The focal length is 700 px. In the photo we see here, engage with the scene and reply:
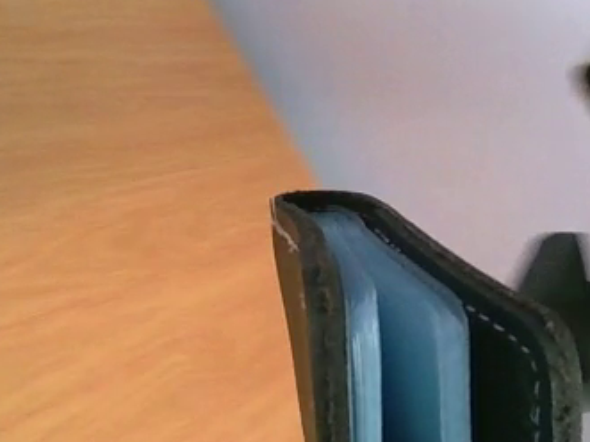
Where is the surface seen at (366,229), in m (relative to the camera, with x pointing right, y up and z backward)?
(0.011, -0.001, -0.109)

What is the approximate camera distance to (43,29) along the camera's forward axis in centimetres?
65.2

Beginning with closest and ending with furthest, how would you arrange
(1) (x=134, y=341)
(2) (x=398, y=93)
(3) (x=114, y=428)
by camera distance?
(3) (x=114, y=428) < (1) (x=134, y=341) < (2) (x=398, y=93)

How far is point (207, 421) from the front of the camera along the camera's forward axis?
54.6cm

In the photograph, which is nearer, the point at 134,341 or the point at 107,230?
the point at 134,341

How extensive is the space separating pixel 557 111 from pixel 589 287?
479 mm

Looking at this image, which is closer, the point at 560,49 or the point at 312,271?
the point at 312,271

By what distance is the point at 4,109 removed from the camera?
1.904 feet

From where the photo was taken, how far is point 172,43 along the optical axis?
757 mm

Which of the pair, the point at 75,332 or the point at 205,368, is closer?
the point at 75,332

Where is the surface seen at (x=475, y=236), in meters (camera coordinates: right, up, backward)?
(0.194, -0.017, -0.743)

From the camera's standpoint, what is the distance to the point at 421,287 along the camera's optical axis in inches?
3.51

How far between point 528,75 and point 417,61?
0.12 m

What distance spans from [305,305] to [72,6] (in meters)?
0.67

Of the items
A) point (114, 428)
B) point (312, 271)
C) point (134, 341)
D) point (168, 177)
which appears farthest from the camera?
point (168, 177)

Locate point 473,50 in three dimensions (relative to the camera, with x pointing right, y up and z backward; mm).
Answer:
(180, 169, -707)

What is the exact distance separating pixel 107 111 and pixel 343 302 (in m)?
0.60

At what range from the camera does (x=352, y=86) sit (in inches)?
31.29

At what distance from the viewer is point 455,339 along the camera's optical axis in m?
0.08

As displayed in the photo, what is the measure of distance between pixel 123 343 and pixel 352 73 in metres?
0.41

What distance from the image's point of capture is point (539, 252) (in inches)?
9.45

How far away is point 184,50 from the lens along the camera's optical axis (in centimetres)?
76.3

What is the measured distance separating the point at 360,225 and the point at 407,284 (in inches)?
0.88
